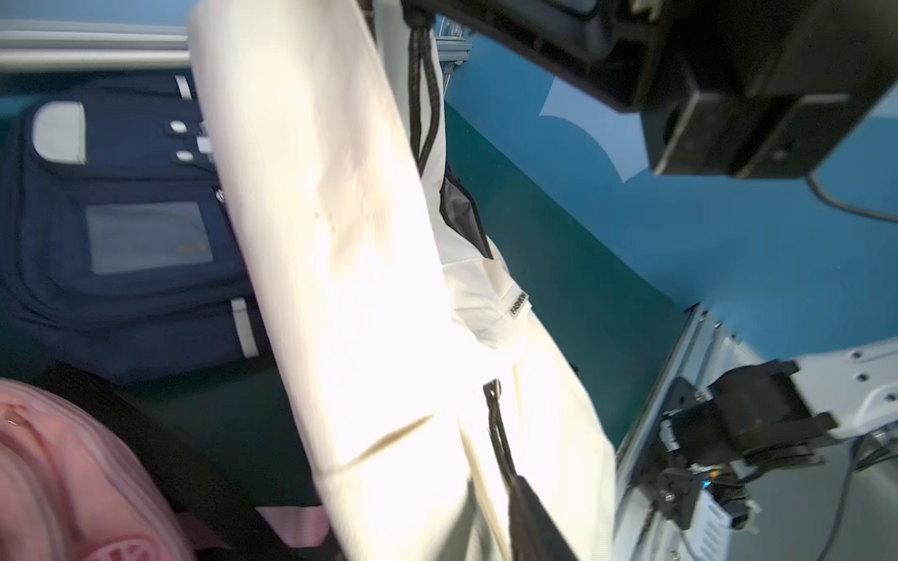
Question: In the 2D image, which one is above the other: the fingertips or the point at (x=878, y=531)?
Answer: In the 2D image, the fingertips are above the point at (x=878, y=531).

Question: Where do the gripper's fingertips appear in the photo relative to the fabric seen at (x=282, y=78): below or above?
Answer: The gripper's fingertips appear below the fabric seen at (x=282, y=78) in the photo.

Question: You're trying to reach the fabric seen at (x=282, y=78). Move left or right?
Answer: Left!

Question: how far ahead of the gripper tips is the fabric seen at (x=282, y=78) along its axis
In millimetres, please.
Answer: About 17 millimetres along the axis.

